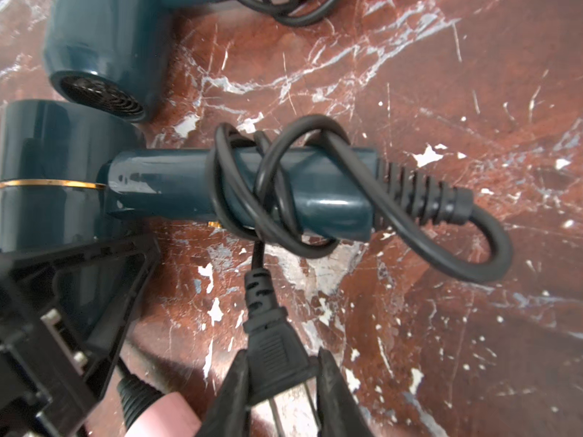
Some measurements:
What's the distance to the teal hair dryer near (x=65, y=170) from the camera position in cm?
About 11.6 cm from the camera.
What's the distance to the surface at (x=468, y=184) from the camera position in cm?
About 12.1 cm from the camera.
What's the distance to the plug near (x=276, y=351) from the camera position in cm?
About 8.1 cm from the camera.
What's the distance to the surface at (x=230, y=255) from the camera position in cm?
About 14.9 cm from the camera.
